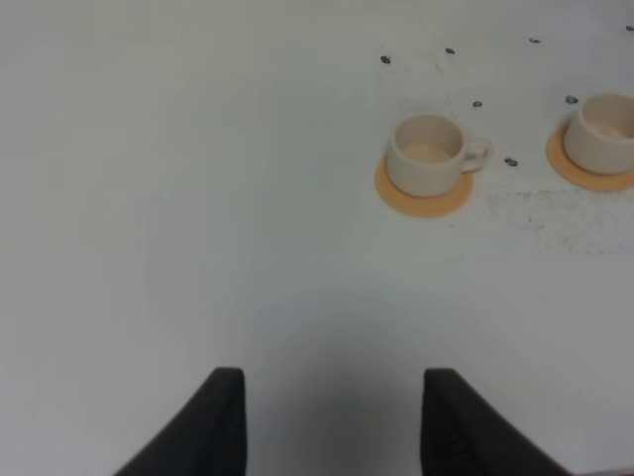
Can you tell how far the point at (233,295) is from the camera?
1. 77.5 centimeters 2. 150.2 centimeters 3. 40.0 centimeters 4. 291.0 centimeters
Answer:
3
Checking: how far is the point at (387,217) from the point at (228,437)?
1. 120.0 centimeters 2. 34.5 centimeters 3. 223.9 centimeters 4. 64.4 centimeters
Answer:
2
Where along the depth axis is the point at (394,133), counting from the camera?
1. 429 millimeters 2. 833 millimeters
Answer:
1
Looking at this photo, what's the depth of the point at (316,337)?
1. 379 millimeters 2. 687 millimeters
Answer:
1
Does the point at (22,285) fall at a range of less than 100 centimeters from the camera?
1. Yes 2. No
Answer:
1
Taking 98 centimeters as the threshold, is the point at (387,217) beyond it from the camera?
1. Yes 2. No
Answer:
2
